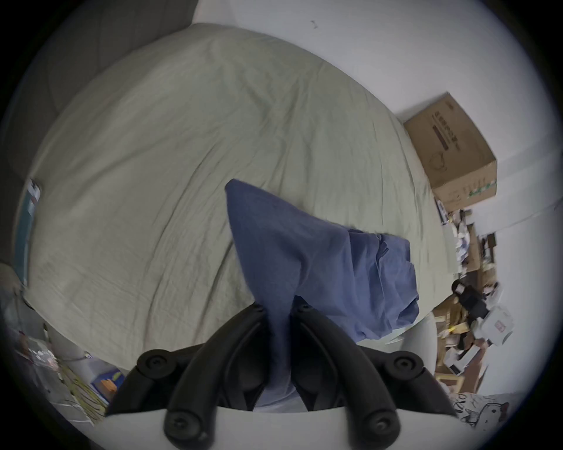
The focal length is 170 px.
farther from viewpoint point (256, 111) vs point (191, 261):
point (256, 111)
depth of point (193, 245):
16 cm
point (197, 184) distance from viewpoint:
18 cm
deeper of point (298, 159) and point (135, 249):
point (298, 159)
